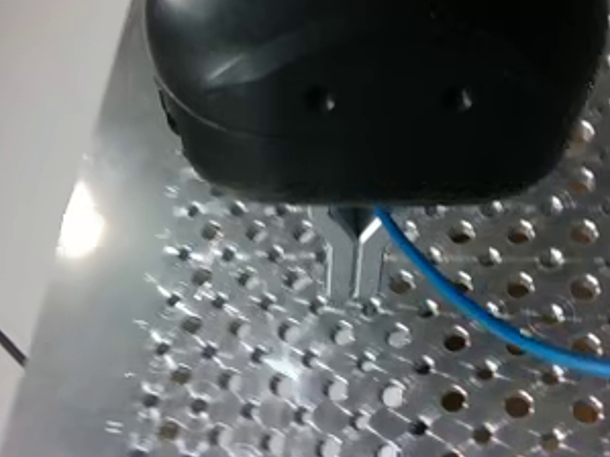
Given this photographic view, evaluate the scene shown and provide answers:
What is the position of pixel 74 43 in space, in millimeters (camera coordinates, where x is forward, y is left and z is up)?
(350, 128, 102)

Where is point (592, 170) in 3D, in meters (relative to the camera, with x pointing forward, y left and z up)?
(0.218, -0.101, 0.020)

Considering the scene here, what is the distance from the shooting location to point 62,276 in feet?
0.87

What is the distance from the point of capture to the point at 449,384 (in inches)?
8.00

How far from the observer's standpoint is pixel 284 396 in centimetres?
21.8

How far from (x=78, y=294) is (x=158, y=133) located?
0.08m

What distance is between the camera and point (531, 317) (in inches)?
8.05

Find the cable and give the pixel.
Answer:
(502,325)

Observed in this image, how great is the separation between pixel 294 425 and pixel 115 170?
143 mm

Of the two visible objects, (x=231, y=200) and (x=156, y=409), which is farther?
(x=231, y=200)

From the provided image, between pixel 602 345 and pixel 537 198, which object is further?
pixel 537 198

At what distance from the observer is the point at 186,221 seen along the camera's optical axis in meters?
0.26

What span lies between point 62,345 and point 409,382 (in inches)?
5.57

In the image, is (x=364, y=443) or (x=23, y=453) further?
(x=23, y=453)

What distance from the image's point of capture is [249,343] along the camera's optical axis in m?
0.23

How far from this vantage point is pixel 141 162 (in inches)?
10.99

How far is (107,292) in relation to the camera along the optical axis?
257 millimetres

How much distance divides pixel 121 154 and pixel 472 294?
16.8cm
